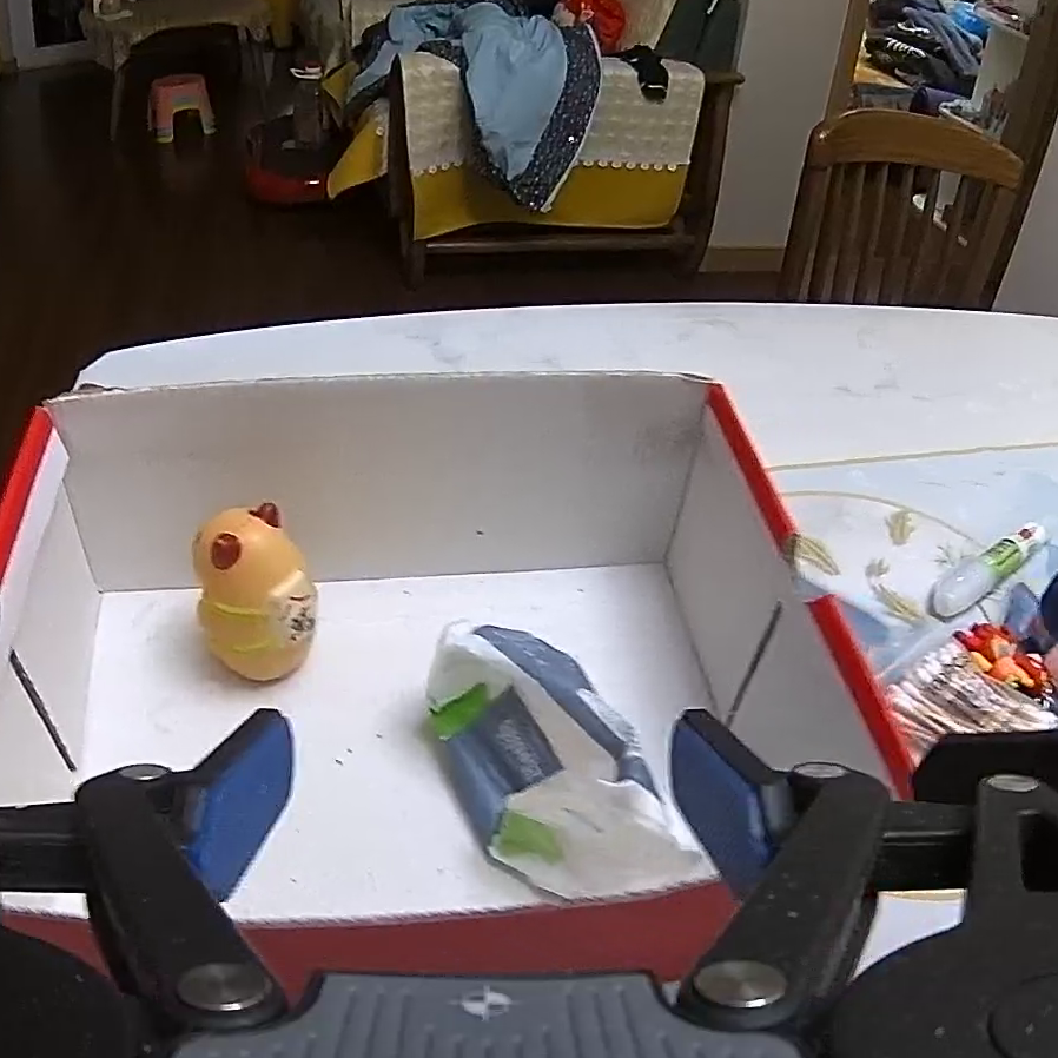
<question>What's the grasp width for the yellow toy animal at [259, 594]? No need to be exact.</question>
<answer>It's about 2 inches across.</answer>
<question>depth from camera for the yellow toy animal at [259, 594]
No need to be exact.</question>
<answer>Approximately 13 inches.</answer>
